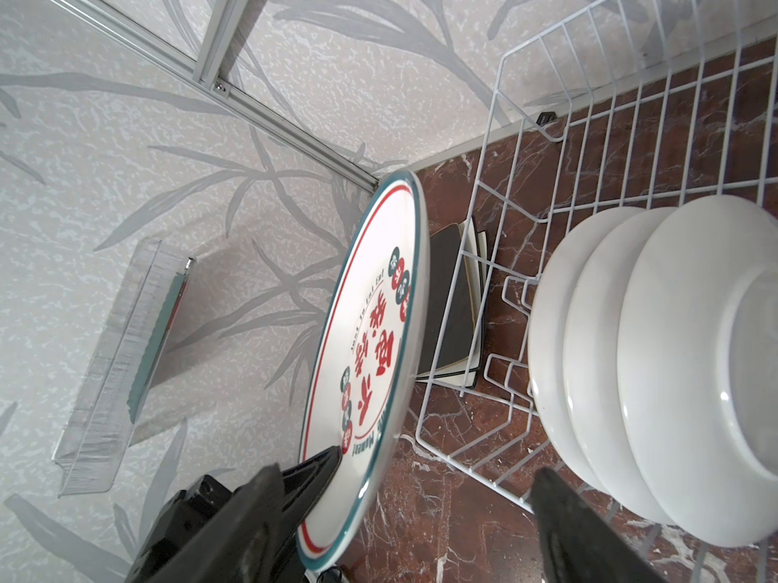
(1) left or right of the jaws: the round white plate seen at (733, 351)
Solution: right
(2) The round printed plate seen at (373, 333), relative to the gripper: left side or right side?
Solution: left
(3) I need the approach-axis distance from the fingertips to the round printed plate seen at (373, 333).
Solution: roughly 11.2 cm
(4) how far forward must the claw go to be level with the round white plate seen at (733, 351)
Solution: roughly 7.5 cm
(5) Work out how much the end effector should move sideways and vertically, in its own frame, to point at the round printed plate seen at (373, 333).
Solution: 1.6 cm left, 2.6 cm down
